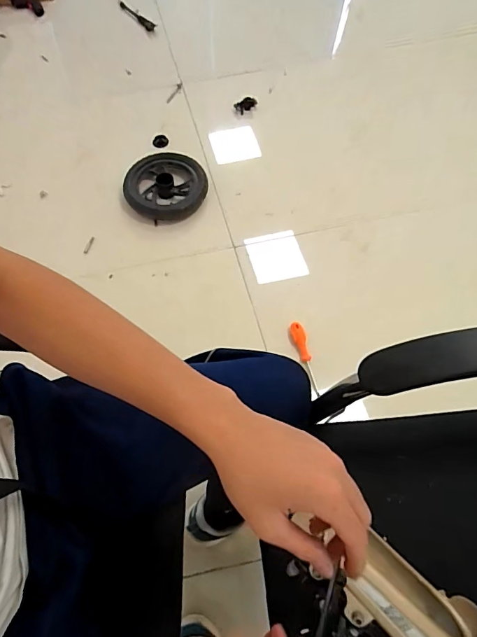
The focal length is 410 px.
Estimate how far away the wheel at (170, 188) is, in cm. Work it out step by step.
Edges: (122, 188), (208, 188)
Real span ≈ 28.0 cm
Span in pixels = 208 - 122 = 86 px
Distance = focal length × real span / span in pixels = 410 × 28.0 / 86 = 133.5 cm
